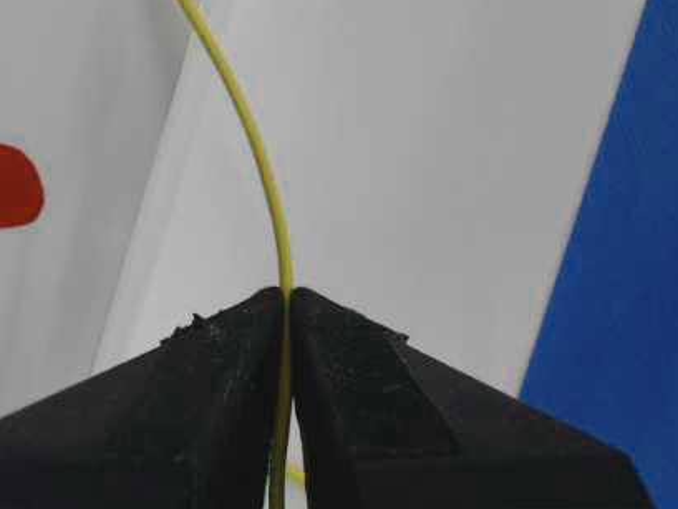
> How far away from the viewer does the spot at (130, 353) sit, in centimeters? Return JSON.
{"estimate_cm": 21.0}
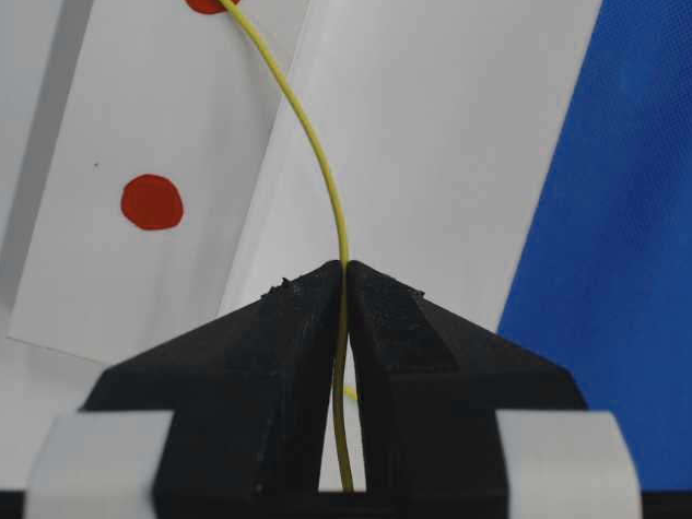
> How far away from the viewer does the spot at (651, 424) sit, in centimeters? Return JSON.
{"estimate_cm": 23.8}
